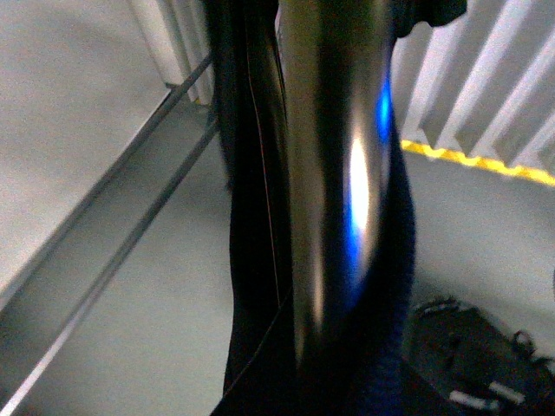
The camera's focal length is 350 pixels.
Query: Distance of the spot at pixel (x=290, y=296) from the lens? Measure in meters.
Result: That's 0.084 m.
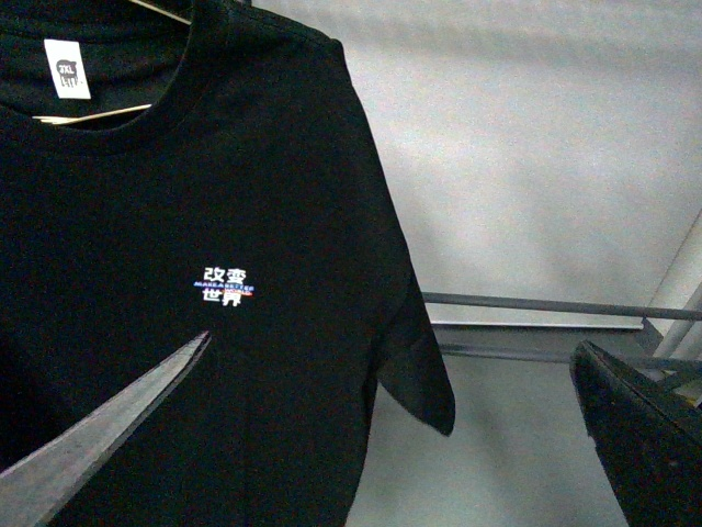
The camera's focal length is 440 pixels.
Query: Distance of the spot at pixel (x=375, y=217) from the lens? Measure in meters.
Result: That's 0.324 m.
